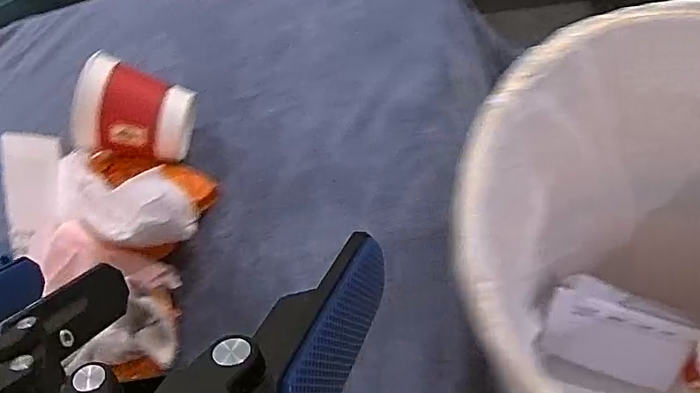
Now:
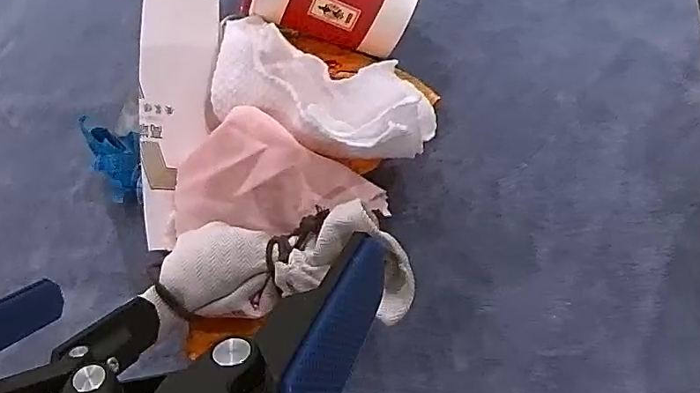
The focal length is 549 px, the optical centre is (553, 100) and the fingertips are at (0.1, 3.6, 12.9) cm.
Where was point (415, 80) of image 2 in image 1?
[190, 174]
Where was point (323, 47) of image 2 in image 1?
[135, 161]
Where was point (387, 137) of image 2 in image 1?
[139, 229]
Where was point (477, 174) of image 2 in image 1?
[245, 243]
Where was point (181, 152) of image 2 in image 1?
[42, 263]
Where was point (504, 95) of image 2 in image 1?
[268, 171]
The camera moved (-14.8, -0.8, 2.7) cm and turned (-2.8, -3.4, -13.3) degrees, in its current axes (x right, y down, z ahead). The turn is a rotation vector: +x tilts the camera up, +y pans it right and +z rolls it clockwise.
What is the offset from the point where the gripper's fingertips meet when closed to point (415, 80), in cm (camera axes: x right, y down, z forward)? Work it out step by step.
In image 1: (190, 174)
Lens distortion: too large to triangulate
Estimated depth ~ 29.8 cm
Right of the camera ~ -7.7 cm
Down from the camera ~ -1.1 cm
From the fingertips = (right, down, depth) - fingertips = (-7.7, -1.1, 29.8) - (0.1, 3.6, 12.9) = (-7.8, -4.7, 16.9) cm
Would closing now pinch that exact spot? no
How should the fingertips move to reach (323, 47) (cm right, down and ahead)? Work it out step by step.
In image 1: (135, 161)
Lens distortion: too large to triangulate
Estimated depth ~ 29.3 cm
Right of the camera ~ -13.2 cm
Down from the camera ~ -3.1 cm
From the fingertips = (right, down, depth) - fingertips = (-13.2, -3.1, 29.3) - (0.1, 3.6, 12.9) = (-13.3, -6.7, 16.4) cm
Would closing now pinch that exact spot? no
